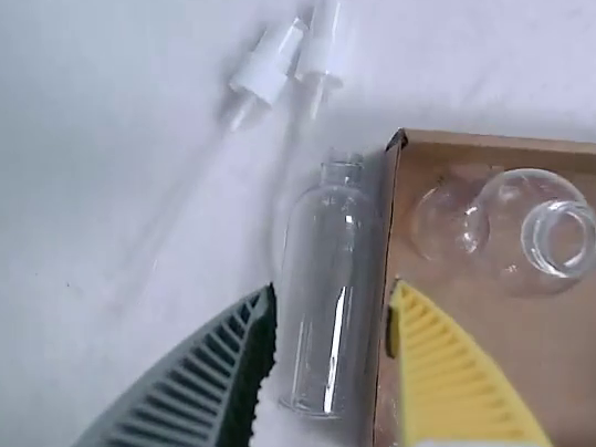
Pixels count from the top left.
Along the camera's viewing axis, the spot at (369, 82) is 26 centimeters out.
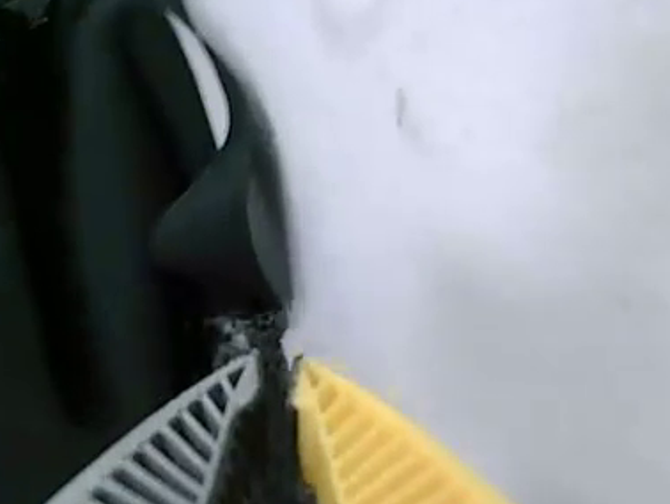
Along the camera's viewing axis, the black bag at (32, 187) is 32 centimeters out.
